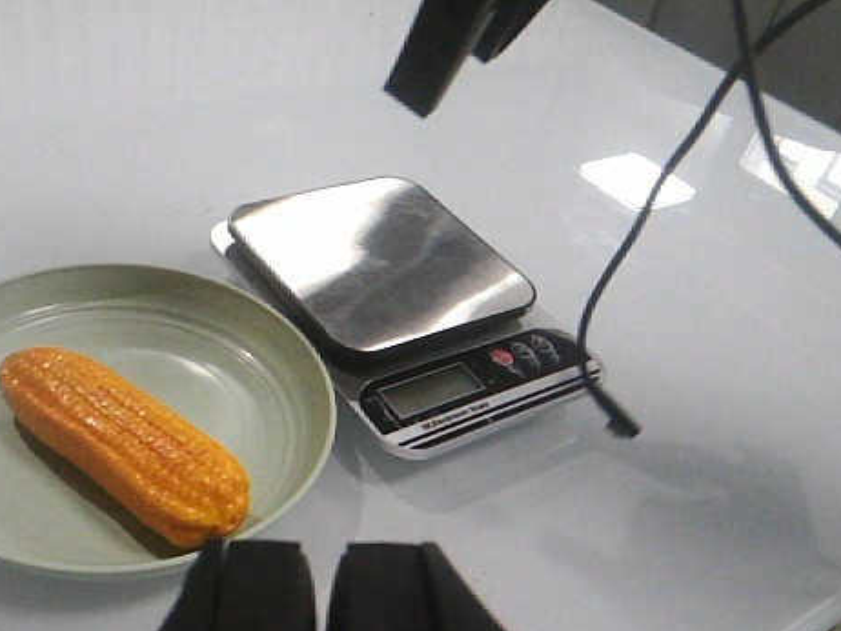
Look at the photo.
Operator: teleop here, will the corn fit between the pads at 31 mm open? True or false?
Robot: False.
Operator: Tell me how far into the scene the corn sits, measured from the camera. Use a full sentence.
Robot: Seen from the camera, the corn lies at a depth of 356 mm.
